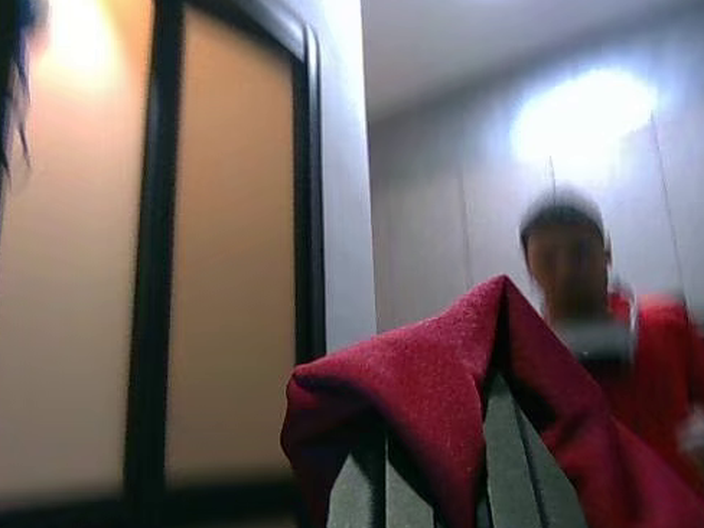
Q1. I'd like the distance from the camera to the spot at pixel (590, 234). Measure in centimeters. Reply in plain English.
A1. The z-distance from the camera to the spot at pixel (590, 234) is 112.8 centimeters.

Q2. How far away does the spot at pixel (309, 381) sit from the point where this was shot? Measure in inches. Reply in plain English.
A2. The spot at pixel (309, 381) sits 3.2 inches from the camera.

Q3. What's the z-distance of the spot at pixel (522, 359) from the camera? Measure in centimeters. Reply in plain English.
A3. Along the camera's viewing axis, the spot at pixel (522, 359) is 9.3 centimeters out.

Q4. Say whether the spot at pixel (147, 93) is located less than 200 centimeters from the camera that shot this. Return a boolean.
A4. True

